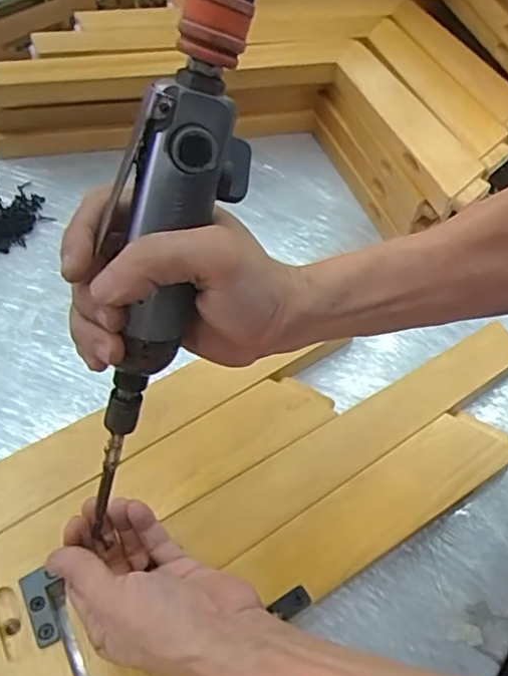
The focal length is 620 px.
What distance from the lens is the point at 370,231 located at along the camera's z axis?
702mm

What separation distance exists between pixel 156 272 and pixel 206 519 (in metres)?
0.258

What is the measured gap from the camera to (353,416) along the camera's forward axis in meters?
0.521

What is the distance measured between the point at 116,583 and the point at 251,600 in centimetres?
7.3

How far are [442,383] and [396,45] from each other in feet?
1.520

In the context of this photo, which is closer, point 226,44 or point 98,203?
point 226,44

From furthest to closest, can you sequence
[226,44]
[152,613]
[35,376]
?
1. [35,376]
2. [152,613]
3. [226,44]

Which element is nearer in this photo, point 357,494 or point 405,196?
point 357,494

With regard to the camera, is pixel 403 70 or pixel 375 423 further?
pixel 403 70

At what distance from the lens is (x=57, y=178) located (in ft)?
2.377

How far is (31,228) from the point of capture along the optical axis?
66.6cm

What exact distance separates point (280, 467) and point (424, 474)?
0.382ft

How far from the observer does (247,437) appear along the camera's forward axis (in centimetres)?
50.2

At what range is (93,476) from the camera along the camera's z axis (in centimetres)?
47.2

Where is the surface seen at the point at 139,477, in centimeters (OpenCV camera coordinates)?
(-8.6, 10.6, 47.2)

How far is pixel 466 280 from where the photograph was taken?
33.1 centimetres

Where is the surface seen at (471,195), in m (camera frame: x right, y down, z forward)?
(0.212, -0.140, 0.593)

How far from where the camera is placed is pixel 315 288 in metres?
0.307

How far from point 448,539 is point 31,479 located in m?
0.327

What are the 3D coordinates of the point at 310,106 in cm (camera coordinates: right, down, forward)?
(7.4, -29.9, 78.8)

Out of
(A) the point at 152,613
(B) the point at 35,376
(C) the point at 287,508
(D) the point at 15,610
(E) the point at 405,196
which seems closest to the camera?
(A) the point at 152,613

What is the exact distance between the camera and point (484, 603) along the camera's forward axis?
46.6 cm

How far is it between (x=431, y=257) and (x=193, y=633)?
8.91 inches
